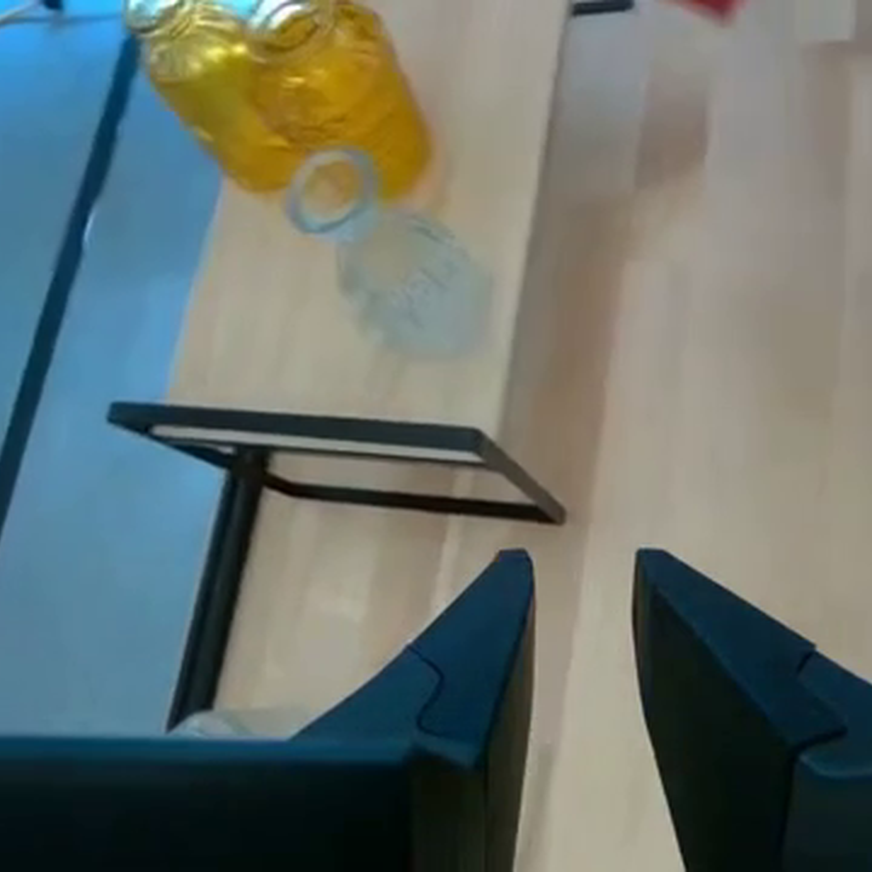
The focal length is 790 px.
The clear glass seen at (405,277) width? 4.8 cm
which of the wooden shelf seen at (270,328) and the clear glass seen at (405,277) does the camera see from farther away The wooden shelf
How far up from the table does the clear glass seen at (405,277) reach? 25.5 cm
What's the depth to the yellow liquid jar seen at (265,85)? 37.0 cm
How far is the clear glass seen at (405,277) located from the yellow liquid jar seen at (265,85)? 12.7 cm
